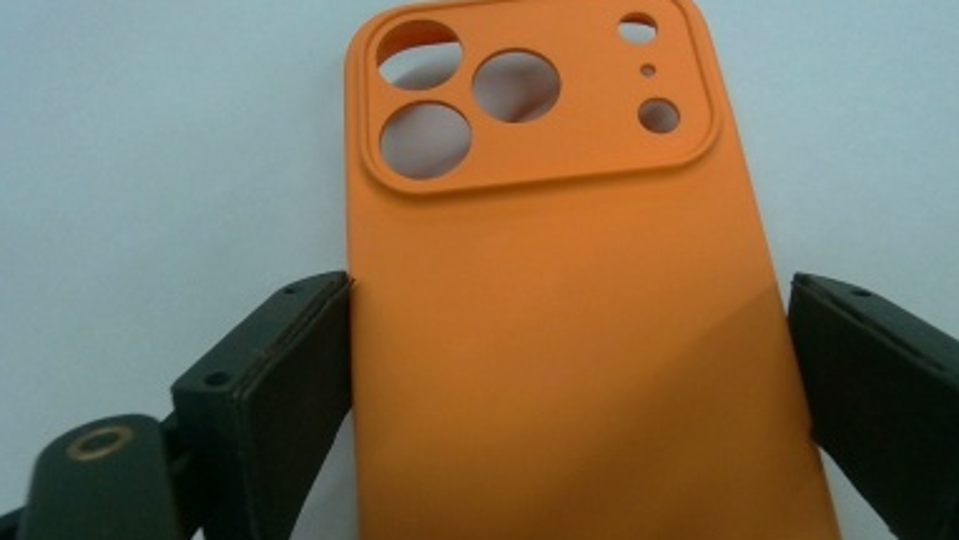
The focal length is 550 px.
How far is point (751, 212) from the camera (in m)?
0.089
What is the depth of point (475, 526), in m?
0.077
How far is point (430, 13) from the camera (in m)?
0.099
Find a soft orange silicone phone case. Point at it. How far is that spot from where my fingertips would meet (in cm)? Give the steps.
Where the fingertips would meet: at (556, 307), depth ≈ 11.4 cm
Soft orange silicone phone case: at (581, 415), depth ≈ 8.0 cm
Forward = object depth - fingertip depth = 8.0 - 11.4 = -3.4 cm
Right of the fingertips ≈ 0.1 cm
Down from the fingertips ≈ 1.4 cm
Straight-line distance = √(forward² + right² + down²) = √((-3.4)² + 0.1² + 1.4²) = 3.7 cm
